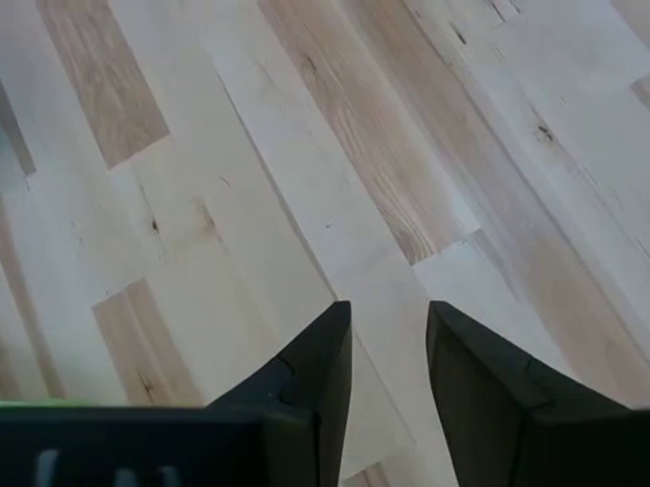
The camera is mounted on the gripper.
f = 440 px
**Question:** what's the real distance point (247,80) to point (62,72)
**Answer:** Around 5.2 inches.

**Question:** If I drew a straight line from point (499,302) to point (623,209), how long would it be?
**Answer:** Around 3.3 inches.

**Question:** Tell me how far into the scene point (247,80) sits, measured from the camera.
**Answer:** Around 11.0 inches.

**Question:** How far back from the lens is point (623,209)?
**Answer:** Around 8.8 inches.

